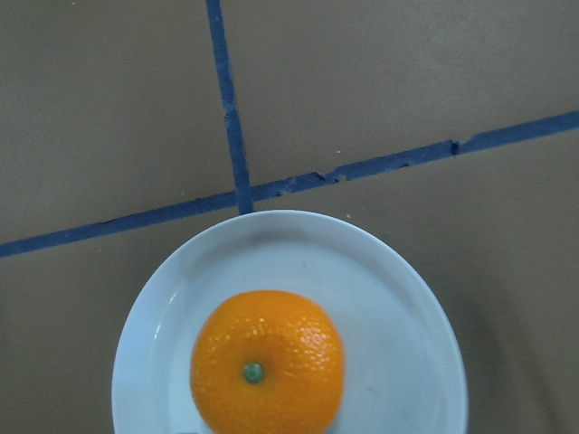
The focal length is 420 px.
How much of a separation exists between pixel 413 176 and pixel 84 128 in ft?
0.745

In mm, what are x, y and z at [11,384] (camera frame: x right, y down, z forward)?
(-181, 110, 270)

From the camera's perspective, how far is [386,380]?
0.218 meters

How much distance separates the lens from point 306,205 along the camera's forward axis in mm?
250

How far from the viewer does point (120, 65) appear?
30.0 cm

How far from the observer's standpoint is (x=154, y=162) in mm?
278

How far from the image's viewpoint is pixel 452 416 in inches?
7.74

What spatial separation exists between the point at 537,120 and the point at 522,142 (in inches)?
0.59

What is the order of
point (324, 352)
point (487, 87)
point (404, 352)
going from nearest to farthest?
point (324, 352)
point (404, 352)
point (487, 87)

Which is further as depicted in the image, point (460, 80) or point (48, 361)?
point (48, 361)

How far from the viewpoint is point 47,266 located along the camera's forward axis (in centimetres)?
28.1

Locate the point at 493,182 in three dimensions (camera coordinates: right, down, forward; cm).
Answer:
(11.1, -1.8, 22.9)

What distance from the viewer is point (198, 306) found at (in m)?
0.248

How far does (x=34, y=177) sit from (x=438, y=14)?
292 mm

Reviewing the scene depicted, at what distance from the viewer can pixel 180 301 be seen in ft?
0.813

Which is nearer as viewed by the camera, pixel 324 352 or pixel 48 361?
pixel 324 352

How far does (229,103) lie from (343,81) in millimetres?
75

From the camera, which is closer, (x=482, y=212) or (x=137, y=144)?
(x=482, y=212)

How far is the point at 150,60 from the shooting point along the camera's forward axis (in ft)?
0.967

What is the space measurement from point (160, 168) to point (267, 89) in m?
0.087

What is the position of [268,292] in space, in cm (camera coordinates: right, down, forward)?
(-1.1, 3.9, 21.2)

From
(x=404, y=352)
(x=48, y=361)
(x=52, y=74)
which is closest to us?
(x=404, y=352)

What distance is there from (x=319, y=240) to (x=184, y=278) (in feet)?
0.273
